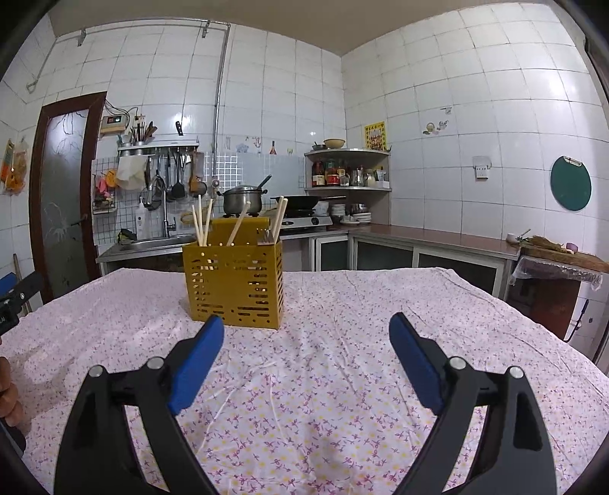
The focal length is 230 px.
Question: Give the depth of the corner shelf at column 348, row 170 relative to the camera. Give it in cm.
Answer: Roughly 202.8 cm

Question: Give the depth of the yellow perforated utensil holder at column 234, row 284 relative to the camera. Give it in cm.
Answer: Roughly 33.6 cm

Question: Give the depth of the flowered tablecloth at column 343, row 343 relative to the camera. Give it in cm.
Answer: Roughly 29.8 cm

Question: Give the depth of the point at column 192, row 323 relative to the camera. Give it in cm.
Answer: Roughly 33.9 cm

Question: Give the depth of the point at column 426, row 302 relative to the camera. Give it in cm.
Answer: Roughly 40.1 cm

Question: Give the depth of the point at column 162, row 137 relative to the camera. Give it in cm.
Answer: Roughly 128.6 cm

